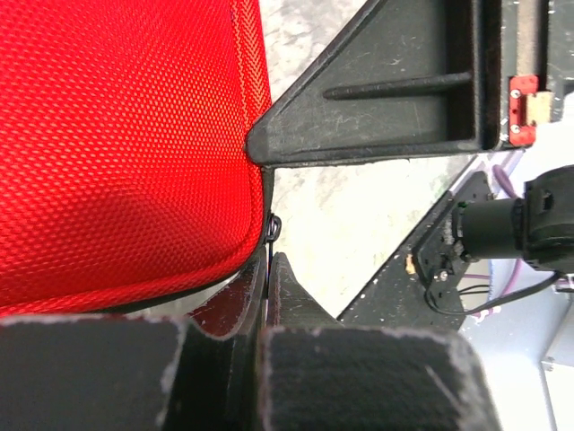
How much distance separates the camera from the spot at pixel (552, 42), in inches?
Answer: 3.8 inches.
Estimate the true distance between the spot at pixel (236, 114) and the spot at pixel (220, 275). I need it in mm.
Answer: 54 millimeters.
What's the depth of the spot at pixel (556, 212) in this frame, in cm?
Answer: 29.0 centimeters.
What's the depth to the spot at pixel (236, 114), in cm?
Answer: 11.8 centimeters.
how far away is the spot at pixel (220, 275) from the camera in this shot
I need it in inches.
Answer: 4.4 inches.
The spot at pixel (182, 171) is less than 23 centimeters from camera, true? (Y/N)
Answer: Y.
